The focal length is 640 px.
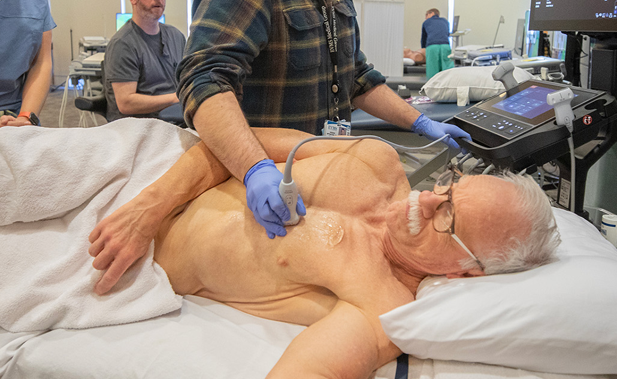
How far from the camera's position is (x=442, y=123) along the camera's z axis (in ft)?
5.96

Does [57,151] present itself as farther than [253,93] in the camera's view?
No

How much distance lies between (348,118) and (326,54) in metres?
0.27

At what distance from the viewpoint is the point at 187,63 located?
4.60ft

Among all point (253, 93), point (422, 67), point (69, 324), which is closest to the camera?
point (69, 324)

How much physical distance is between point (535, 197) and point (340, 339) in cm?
45

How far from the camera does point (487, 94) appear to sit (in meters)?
3.52

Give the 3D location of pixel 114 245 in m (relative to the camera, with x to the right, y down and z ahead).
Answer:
(-0.39, 0.11, 1.27)

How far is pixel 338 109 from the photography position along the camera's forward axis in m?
1.81

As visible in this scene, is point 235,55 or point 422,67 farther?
point 422,67

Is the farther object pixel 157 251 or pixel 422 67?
pixel 422 67

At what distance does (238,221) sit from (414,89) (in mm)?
3823

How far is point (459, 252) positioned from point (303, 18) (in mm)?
731

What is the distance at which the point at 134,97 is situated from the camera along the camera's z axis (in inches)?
129

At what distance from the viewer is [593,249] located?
125 cm

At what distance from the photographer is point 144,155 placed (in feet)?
4.92

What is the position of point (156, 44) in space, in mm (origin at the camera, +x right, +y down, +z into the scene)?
(-847, -806, 3493)

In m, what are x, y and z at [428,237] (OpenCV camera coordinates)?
(0.23, 0.09, 1.24)

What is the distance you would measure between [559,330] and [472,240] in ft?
0.81

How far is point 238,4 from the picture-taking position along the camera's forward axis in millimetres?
1450

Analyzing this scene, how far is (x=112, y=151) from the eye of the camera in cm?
145

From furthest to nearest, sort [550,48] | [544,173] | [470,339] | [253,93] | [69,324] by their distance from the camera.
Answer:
[550,48], [544,173], [253,93], [69,324], [470,339]

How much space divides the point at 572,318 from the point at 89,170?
1.01 meters
